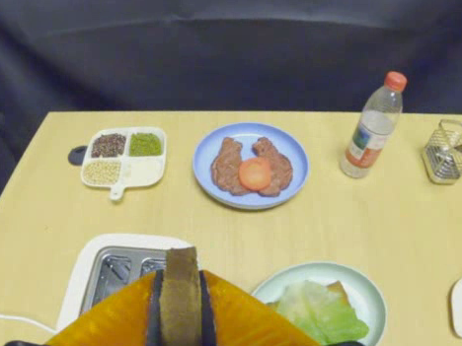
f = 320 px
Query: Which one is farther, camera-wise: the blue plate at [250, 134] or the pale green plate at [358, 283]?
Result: The blue plate
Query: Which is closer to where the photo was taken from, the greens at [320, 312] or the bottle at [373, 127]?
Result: The greens
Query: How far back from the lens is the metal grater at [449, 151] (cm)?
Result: 45.4cm
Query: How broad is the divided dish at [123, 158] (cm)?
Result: 16.3cm
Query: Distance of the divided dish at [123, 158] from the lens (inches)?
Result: 23.2in
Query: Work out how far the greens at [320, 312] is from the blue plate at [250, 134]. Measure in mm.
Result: 407mm
